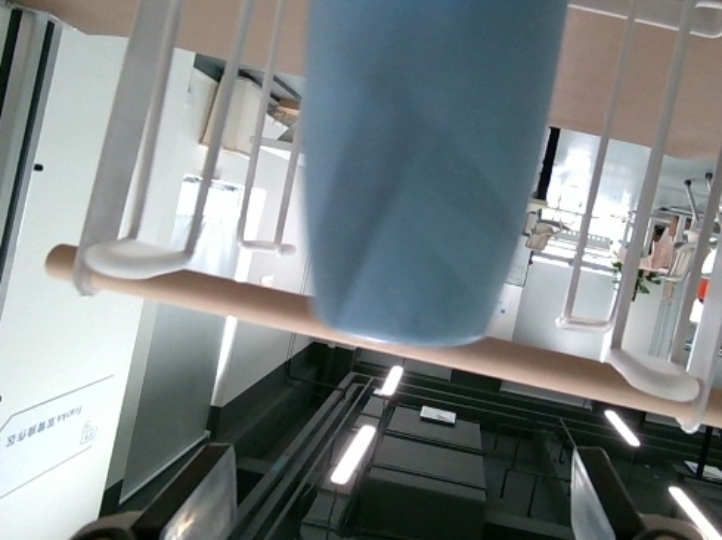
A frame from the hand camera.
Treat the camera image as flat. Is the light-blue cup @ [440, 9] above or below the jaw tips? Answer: Above
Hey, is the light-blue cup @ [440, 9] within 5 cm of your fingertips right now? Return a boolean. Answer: False
